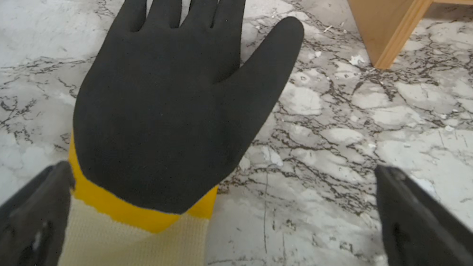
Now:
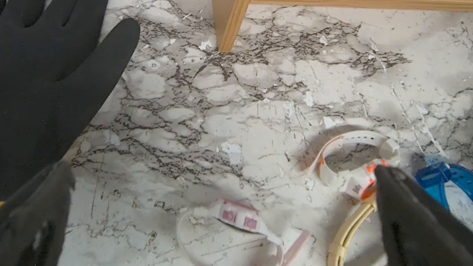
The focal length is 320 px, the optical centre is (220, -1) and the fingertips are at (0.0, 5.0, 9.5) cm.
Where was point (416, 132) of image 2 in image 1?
out of view
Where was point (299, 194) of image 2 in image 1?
out of view
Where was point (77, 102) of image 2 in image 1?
[248, 105]
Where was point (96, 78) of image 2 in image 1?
[264, 80]
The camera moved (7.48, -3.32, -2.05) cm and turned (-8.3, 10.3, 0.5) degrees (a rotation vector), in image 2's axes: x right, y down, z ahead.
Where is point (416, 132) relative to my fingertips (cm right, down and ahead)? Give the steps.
Match in image 1: out of view, so can't triangulate
Depth ≈ 27.5 cm
Right of the camera ≈ 16.9 cm
Down from the camera ≈ 10.7 cm
Offset = (right, down, depth) - fingertips = (16.9, 10.7, 27.5) - (0.0, 5.0, 9.5) = (16.9, 5.7, 18.0) cm
Between the fingers? no
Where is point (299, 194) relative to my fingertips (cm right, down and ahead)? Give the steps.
Match in image 1: out of view, so can't triangulate
Depth ≈ 23.1 cm
Right of the camera ≈ 5.7 cm
Down from the camera ≈ 13.2 cm
Offset = (right, down, depth) - fingertips = (5.7, 13.2, 23.1) - (0.0, 5.0, 9.5) = (5.7, 8.2, 13.6) cm
Between the fingers? no
